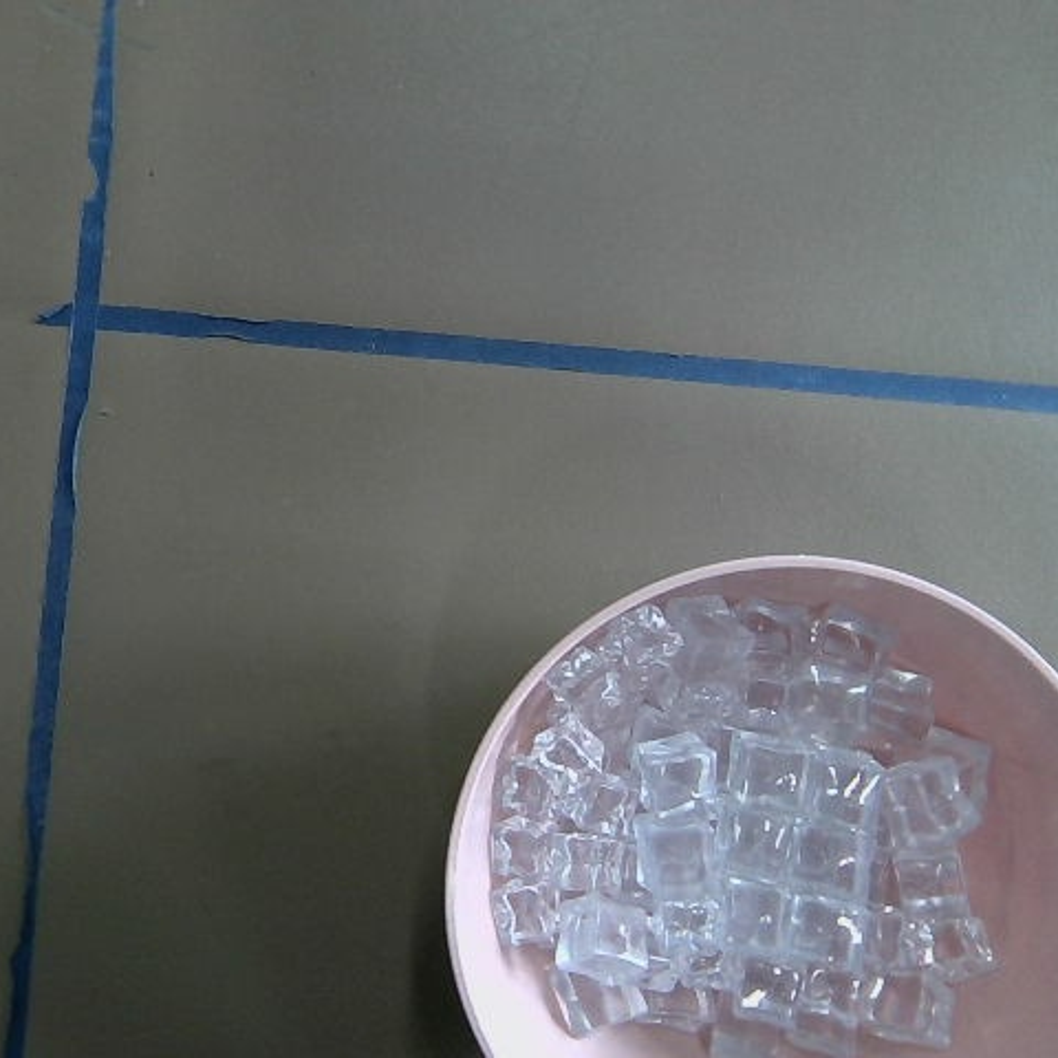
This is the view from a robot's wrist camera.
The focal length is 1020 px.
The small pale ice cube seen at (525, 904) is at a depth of 34.7 centimeters.
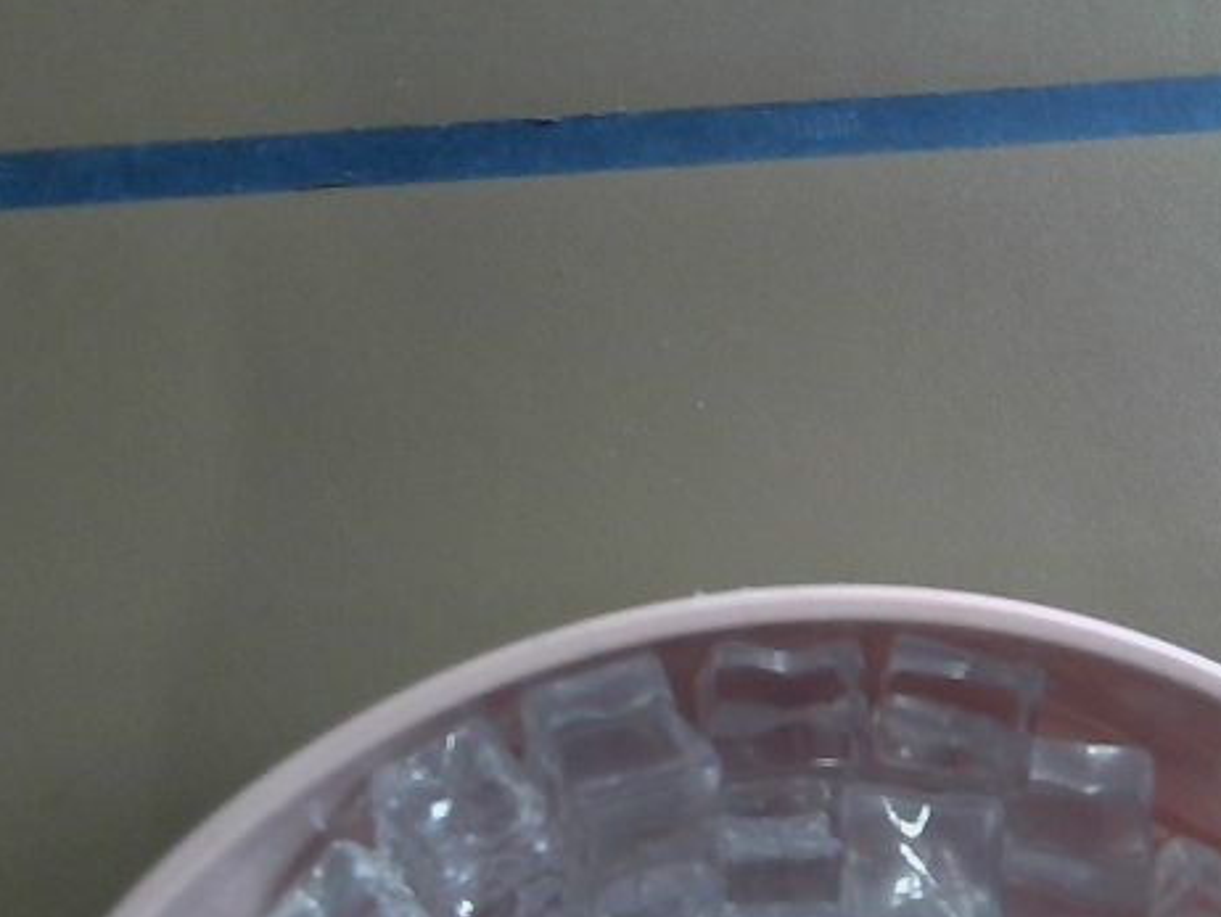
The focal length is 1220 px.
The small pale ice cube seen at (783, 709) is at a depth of 17.7 centimeters.
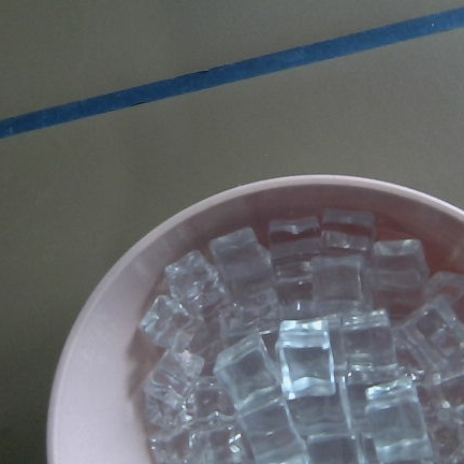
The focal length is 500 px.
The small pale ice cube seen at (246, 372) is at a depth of 22.2 centimeters.
